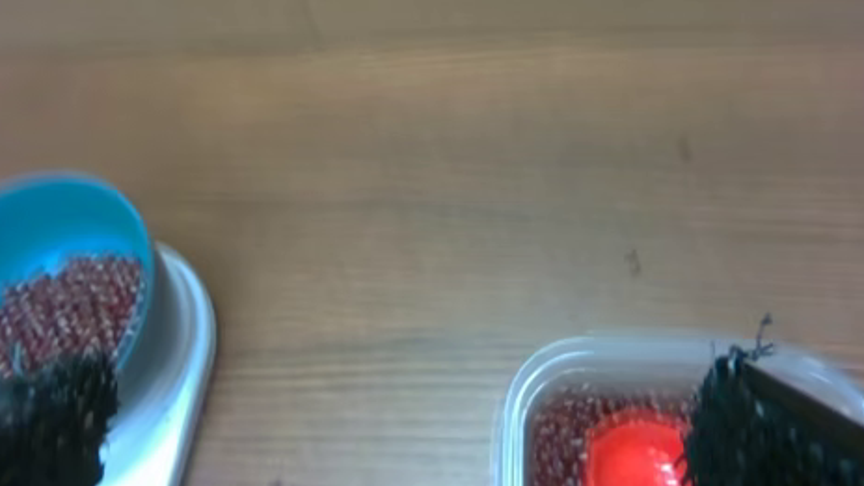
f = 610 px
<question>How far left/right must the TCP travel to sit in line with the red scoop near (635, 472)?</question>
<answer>Right: 10.2 centimeters.</answer>
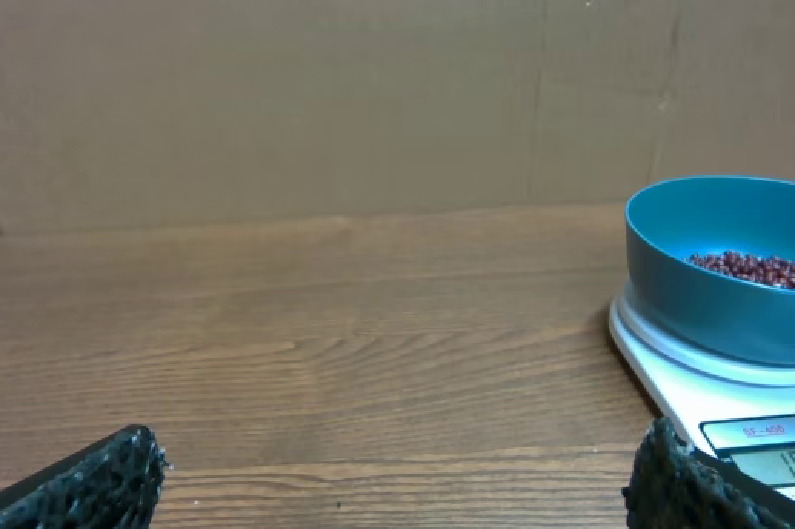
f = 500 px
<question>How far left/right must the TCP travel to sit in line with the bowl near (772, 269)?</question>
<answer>Right: 26.2 centimeters.</answer>
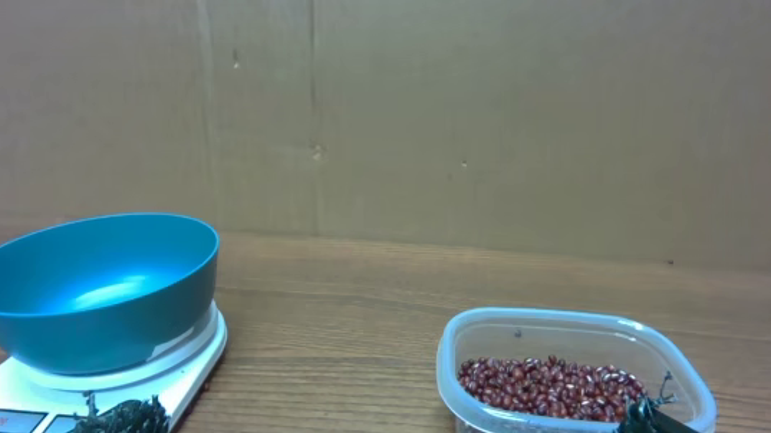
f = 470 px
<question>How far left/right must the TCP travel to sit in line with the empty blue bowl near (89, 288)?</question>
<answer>Left: 26.7 centimeters.</answer>
